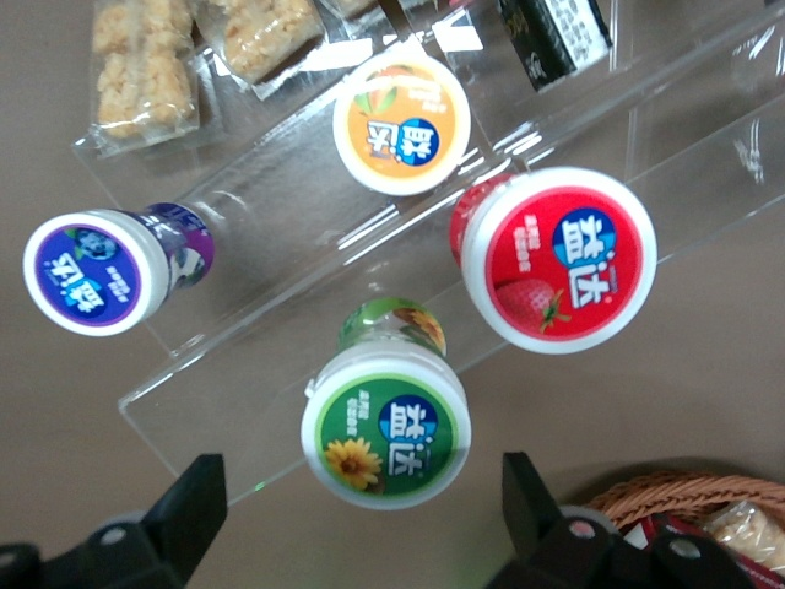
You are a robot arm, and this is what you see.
fingertips → the green gum at (386, 423) (mm):
16
